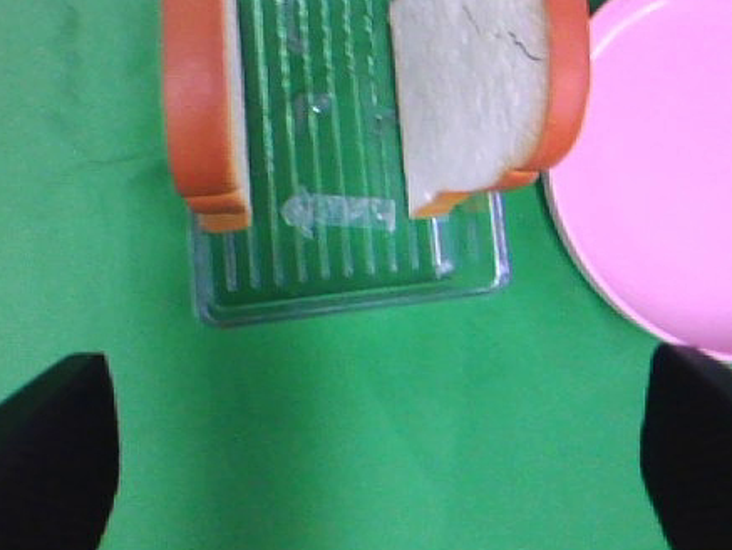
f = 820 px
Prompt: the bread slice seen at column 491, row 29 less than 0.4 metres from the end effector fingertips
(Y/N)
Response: Y.

